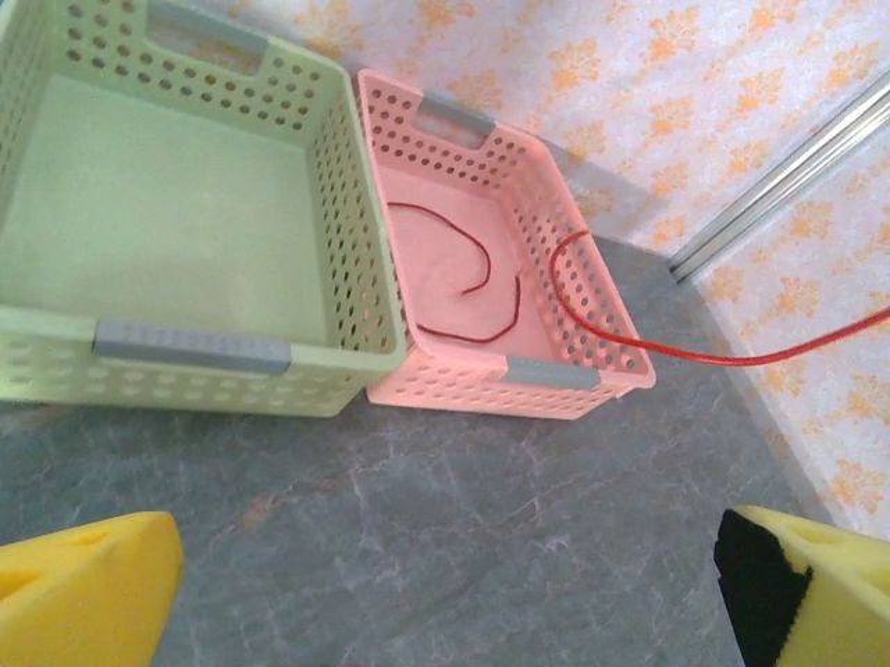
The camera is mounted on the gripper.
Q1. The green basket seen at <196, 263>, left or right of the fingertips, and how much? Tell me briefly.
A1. My estimate is 164 mm left.

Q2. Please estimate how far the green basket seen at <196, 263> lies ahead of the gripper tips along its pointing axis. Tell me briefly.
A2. 271 mm.

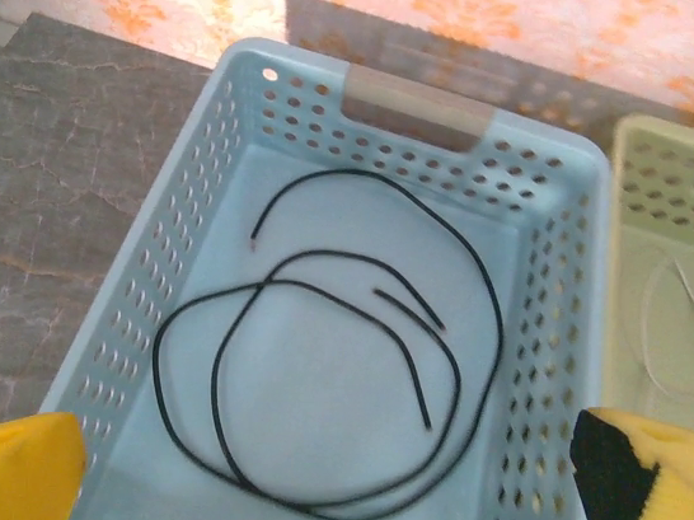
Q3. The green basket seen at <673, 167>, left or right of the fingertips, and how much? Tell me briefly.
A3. My estimate is 200 mm right.

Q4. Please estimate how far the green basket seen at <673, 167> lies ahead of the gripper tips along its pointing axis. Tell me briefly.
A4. 211 mm.

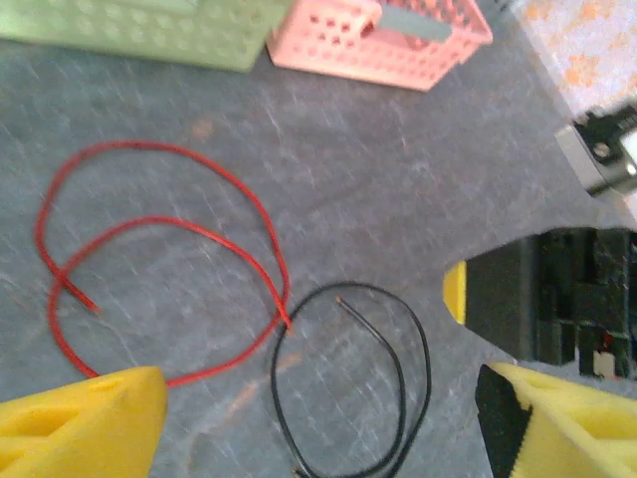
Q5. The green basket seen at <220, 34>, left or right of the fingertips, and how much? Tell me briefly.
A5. My estimate is 70 mm left.

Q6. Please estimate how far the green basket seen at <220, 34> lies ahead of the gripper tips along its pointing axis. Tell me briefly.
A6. 237 mm.

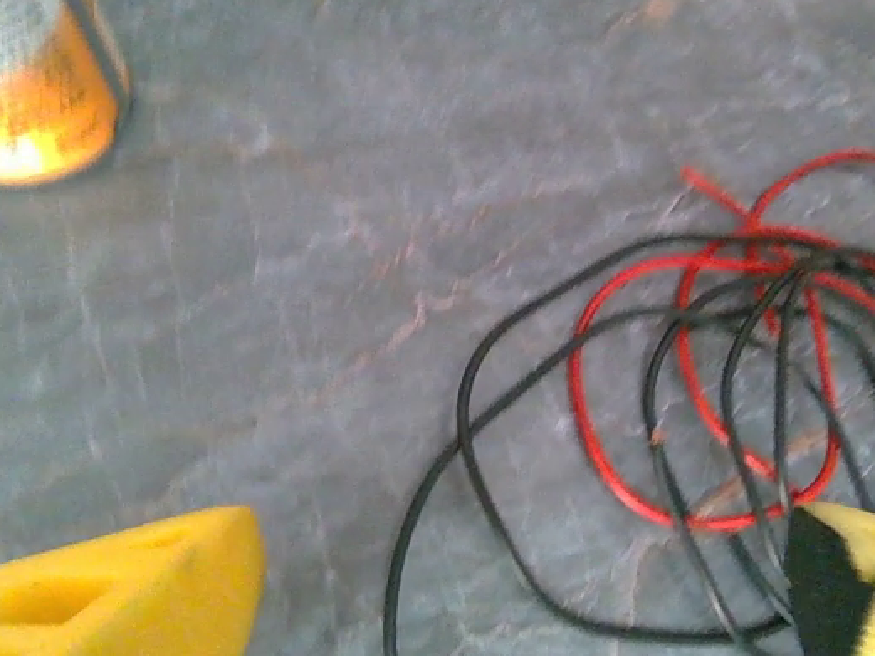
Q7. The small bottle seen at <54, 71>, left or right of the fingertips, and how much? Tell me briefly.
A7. My estimate is 102 mm left.

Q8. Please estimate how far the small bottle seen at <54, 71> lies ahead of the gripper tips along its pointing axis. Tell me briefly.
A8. 80 mm.

